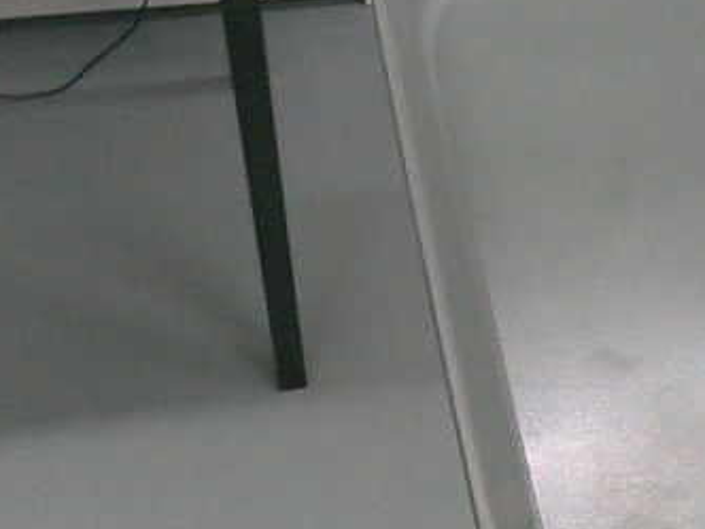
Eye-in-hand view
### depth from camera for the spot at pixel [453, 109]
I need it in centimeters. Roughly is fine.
14 centimeters

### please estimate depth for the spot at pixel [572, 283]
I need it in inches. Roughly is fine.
5 inches

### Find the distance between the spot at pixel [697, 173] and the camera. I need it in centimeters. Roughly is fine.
13 centimeters

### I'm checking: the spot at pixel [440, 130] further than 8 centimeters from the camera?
yes

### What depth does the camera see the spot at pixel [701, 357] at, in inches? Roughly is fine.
4 inches

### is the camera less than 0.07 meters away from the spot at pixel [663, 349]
no

